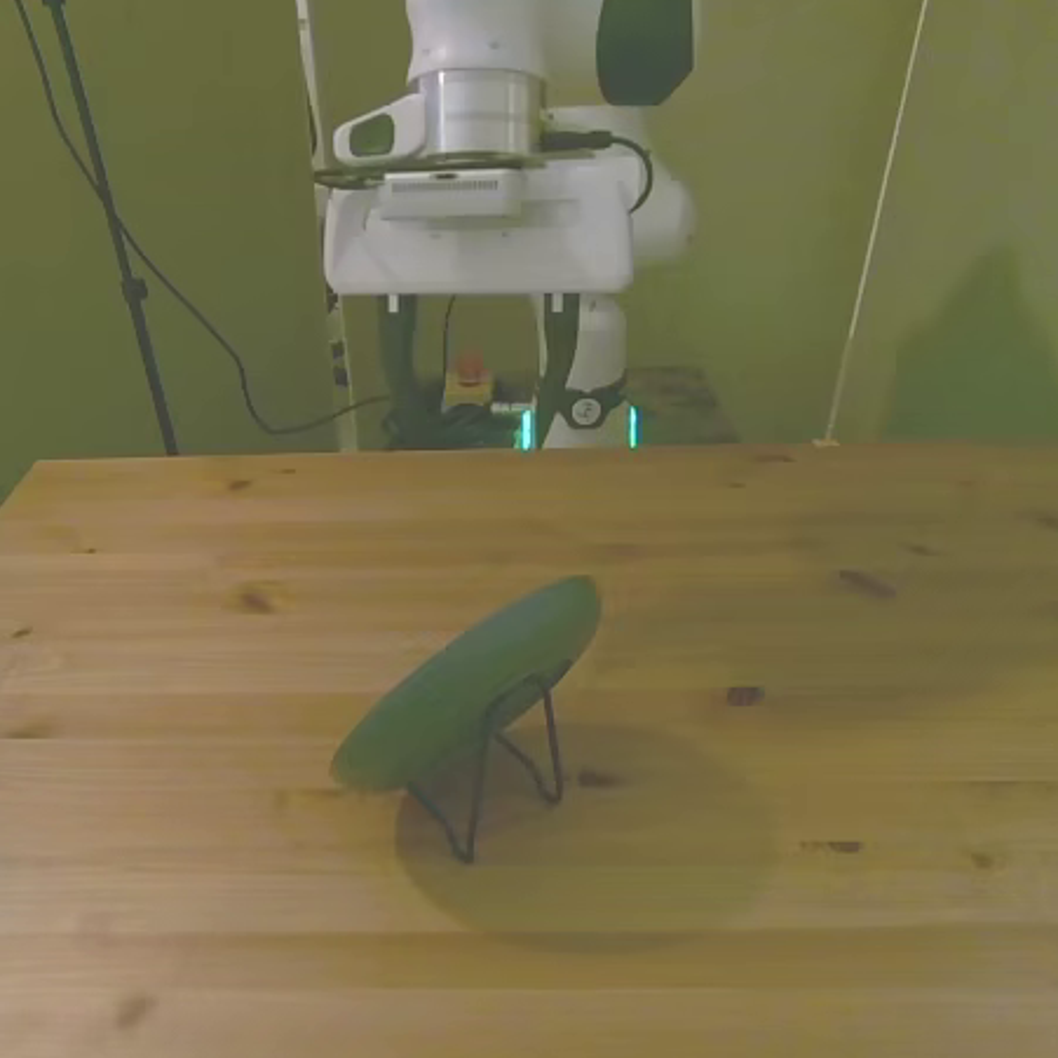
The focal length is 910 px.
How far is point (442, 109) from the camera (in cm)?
53.1
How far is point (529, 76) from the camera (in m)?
0.534
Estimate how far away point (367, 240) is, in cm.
58.4
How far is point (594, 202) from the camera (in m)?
0.540
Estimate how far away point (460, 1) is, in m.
0.517
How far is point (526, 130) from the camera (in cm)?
53.9
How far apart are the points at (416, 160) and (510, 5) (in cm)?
10.1
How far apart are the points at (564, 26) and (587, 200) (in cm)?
13.1
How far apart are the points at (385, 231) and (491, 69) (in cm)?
11.4
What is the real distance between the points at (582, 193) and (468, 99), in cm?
8.6
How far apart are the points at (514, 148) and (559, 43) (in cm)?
10.6
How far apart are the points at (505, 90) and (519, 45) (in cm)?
2.8
